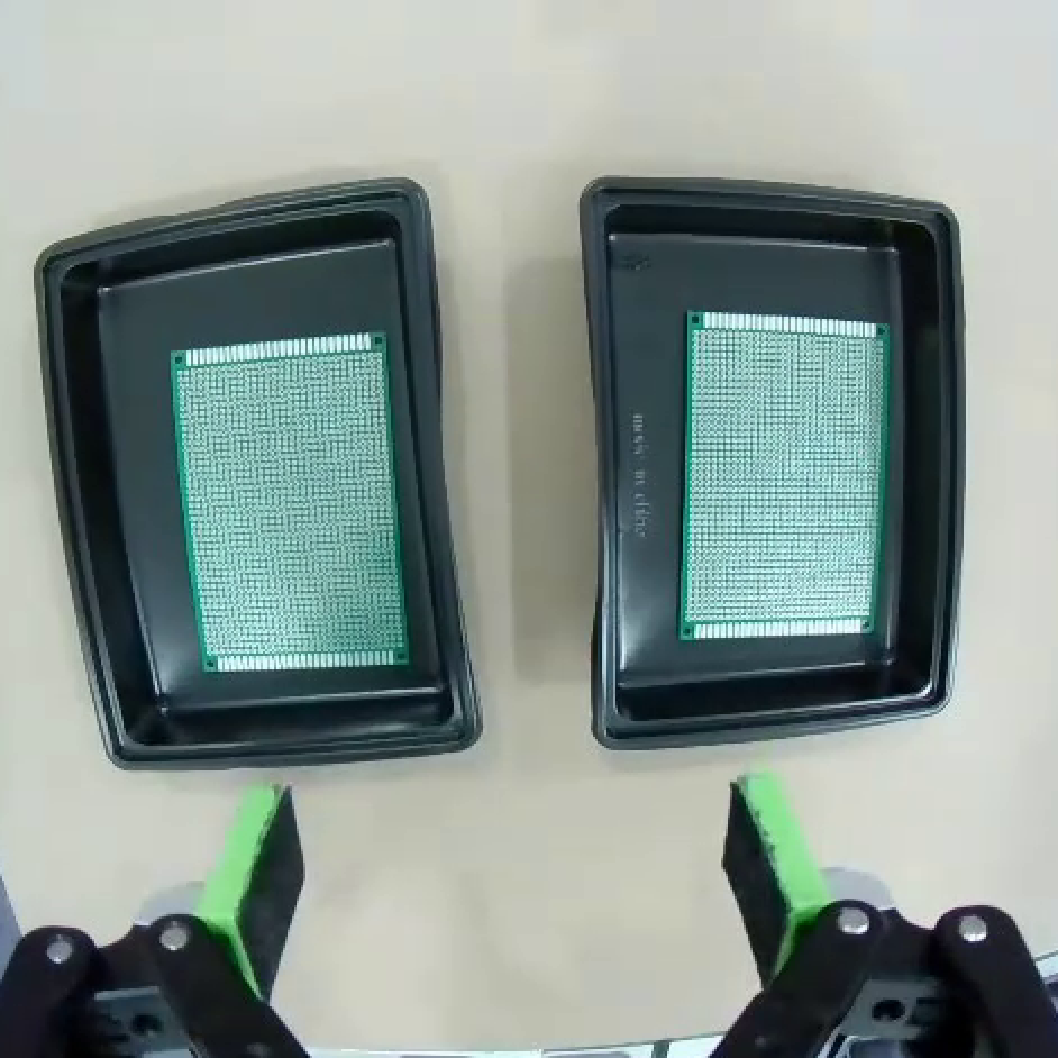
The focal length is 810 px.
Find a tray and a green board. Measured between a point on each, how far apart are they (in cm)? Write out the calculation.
Tray: at (764, 263), depth ≈ 27.0 cm
Green board: at (279, 421), depth ≈ 27.6 cm
Gap in the image plane ≈ 18.3 cm
Depth gap = 27.6 − 27.0 = 0.6 cm
Distance = √(gap in the image plane² + depth gap²) = √(18.3² + 0.6²) = 18.3 cm
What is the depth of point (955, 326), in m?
0.250
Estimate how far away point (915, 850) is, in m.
0.321
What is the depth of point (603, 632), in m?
0.263
